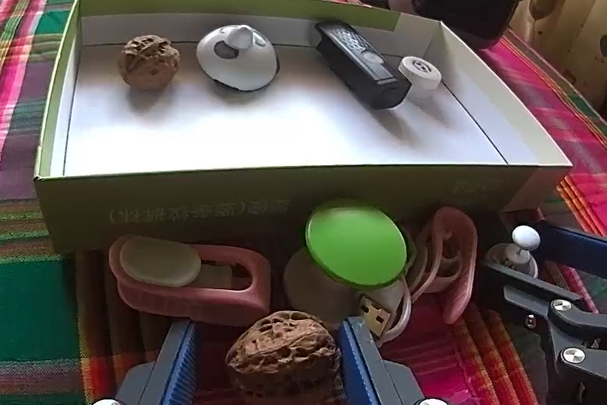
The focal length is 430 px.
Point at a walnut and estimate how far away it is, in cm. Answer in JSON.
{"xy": [283, 359], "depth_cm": 10.4}
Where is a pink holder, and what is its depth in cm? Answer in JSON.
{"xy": [192, 283], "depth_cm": 11.8}
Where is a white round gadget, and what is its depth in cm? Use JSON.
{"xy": [237, 57], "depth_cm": 20.2}
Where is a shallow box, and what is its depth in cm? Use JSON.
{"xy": [268, 204], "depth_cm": 13.8}
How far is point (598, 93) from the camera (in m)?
0.727
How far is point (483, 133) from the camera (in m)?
0.239
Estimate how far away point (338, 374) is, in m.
0.112
